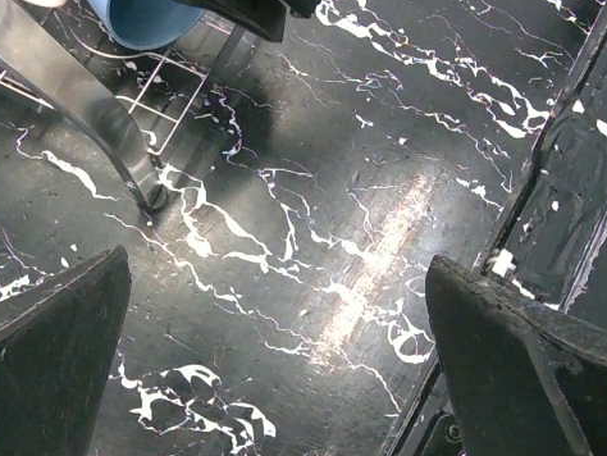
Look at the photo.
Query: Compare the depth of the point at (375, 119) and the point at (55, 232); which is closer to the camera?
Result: The point at (55, 232), I think.
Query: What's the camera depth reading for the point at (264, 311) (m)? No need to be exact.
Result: It's 0.36 m away.
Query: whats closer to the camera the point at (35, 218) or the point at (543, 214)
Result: That would be the point at (35, 218).
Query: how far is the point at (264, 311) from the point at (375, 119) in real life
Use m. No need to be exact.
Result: 0.17 m or so.
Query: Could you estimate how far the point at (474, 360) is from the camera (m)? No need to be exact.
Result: 0.11 m.
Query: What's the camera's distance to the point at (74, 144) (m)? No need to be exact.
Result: About 0.35 m.
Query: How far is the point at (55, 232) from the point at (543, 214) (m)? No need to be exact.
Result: They're about 0.37 m apart.
